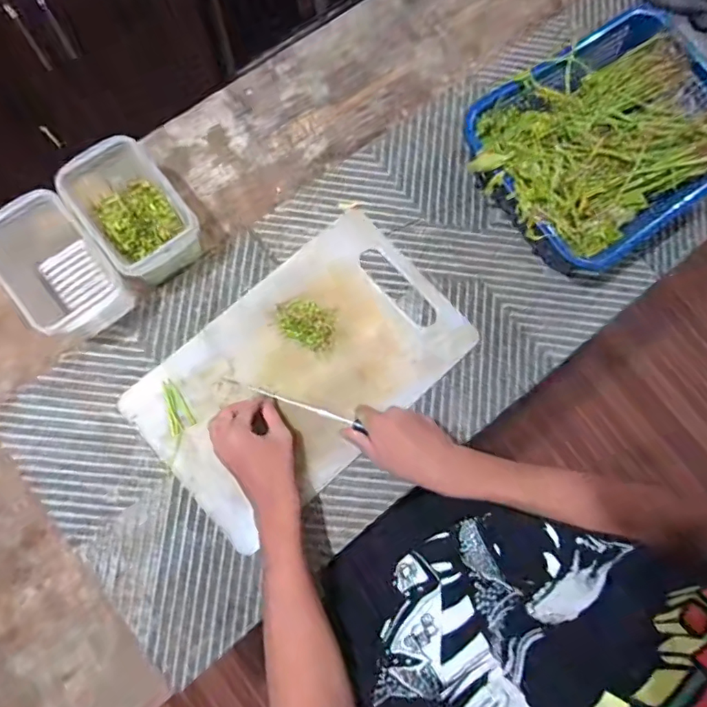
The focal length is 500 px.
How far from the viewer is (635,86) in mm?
682

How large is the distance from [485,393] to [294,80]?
516 millimetres

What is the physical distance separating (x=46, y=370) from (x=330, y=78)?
55.2 centimetres

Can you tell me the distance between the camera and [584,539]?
449mm

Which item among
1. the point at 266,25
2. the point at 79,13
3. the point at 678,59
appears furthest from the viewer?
the point at 266,25

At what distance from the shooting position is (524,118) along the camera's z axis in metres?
0.662

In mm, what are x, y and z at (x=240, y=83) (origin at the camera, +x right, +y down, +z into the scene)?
(-162, -387, 721)

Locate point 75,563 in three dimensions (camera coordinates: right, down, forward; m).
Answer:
(-0.328, 0.248, 0.594)

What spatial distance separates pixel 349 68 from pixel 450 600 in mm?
691

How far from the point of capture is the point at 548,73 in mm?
644

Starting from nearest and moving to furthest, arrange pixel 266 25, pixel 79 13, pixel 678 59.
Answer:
pixel 678 59, pixel 79 13, pixel 266 25

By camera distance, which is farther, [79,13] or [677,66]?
[79,13]

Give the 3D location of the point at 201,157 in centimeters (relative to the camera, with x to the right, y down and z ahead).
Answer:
(-21.2, -27.2, 70.0)

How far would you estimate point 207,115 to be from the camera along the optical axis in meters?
0.720

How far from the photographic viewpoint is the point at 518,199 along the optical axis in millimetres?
605

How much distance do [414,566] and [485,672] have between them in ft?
0.393

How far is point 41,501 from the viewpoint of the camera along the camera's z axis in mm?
598

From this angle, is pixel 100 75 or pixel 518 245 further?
pixel 100 75

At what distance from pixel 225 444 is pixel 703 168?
705mm

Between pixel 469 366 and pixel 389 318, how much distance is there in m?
0.121

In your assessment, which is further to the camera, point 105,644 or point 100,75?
point 100,75

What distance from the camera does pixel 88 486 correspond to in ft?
1.976

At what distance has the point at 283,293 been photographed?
64.7cm
